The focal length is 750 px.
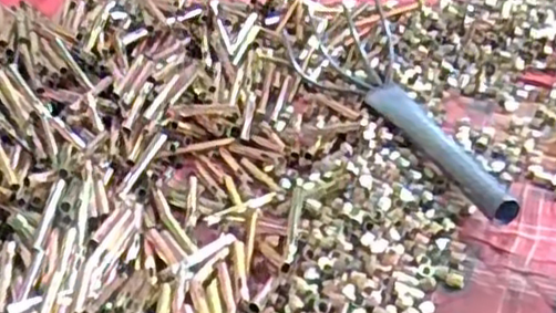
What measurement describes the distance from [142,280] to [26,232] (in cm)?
9.8

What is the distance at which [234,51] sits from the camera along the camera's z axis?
2.672 ft

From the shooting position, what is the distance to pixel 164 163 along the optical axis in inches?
27.37

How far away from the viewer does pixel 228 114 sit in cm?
72.2

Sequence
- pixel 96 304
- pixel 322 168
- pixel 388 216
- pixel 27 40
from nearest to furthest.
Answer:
1. pixel 96 304
2. pixel 388 216
3. pixel 322 168
4. pixel 27 40

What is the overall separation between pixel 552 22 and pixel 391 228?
37.4 centimetres

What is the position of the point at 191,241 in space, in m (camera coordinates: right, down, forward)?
(-0.070, 0.069, 0.600)

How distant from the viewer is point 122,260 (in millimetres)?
571

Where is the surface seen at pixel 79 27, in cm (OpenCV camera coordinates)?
(-19.6, -12.8, 74.0)

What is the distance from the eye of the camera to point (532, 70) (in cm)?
76.3

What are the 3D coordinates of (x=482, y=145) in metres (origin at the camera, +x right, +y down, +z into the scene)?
(0.179, -0.010, 0.660)

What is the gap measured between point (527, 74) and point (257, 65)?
0.902 feet

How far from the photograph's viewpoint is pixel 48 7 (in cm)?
109.6

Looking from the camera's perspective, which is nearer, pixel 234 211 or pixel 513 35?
pixel 234 211

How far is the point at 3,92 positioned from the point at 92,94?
0.255ft

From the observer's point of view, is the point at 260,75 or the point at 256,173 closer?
the point at 256,173

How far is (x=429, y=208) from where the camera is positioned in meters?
0.60

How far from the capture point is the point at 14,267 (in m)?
0.54

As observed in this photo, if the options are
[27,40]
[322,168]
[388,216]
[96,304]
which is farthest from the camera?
[27,40]

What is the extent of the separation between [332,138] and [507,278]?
214 mm

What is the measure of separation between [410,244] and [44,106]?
1.146ft

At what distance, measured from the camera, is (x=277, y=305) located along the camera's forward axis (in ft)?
1.73

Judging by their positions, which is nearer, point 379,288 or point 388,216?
point 379,288
